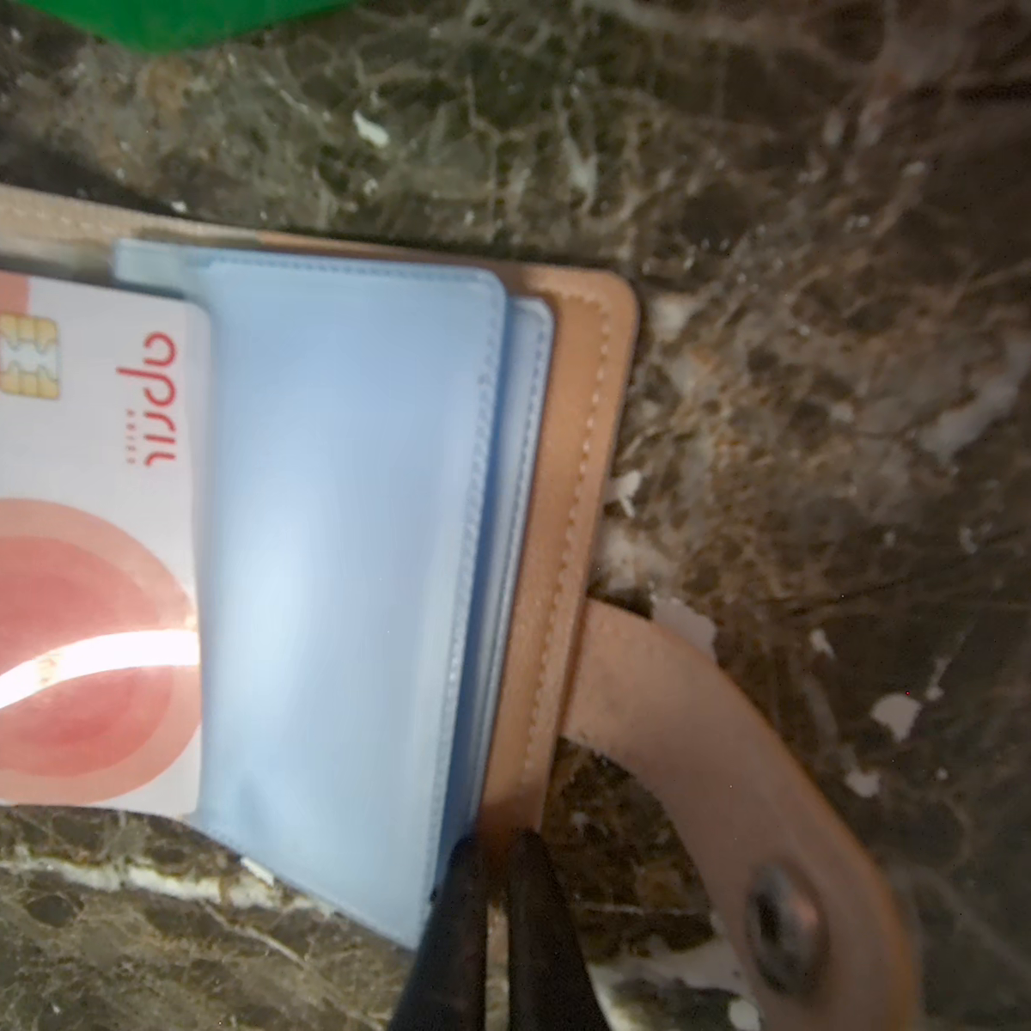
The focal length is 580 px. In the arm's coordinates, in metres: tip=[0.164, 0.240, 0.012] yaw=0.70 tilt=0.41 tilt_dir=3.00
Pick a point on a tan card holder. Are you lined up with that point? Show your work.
Tan card holder: pixel (605, 681)
Going straight down, the gripper lands at: (494, 861)
Error right in the image ~ 0.016 m
Error up in the image ~ 0.031 m
Image right, in the arm's axes = (cos(yaw), sin(yaw)) = (cos(0.70), sin(0.70)) = (0.765, 0.644)
Image up, in the arm's axes = (-sin(yaw), cos(yaw)) = (-0.644, 0.765)
Move = error right * image right + error up * image up = 0.016 * (0.765, 0.644) + 0.031 * (-0.644, 0.765) = (-0.008, 0.034) m
Target = tip + move = (0.164, 0.240) + (-0.008, 0.034) = (0.156, 0.274) m
Distance to move = sqrt((-0.008)**2 + 0.034**2) = 0.035 m
Lined up (within 0.02 m)? 0.035 >= 0.02, so no
